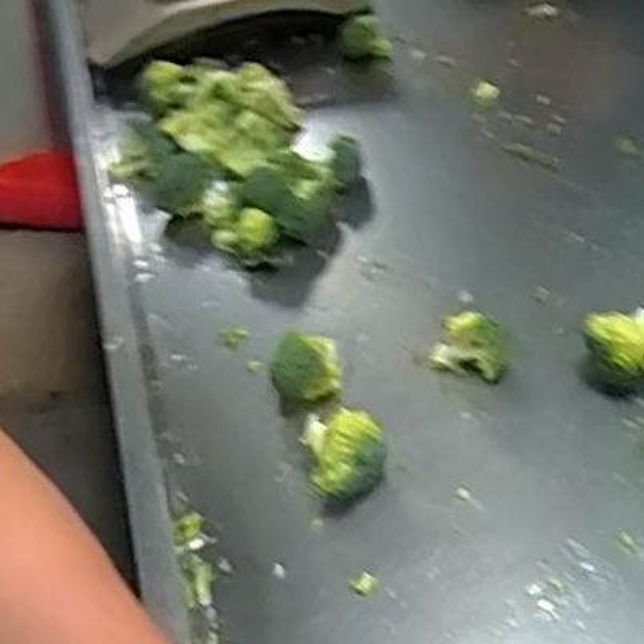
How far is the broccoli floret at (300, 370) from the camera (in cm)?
65.7
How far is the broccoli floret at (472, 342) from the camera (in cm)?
66.1
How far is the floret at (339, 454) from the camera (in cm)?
58.9
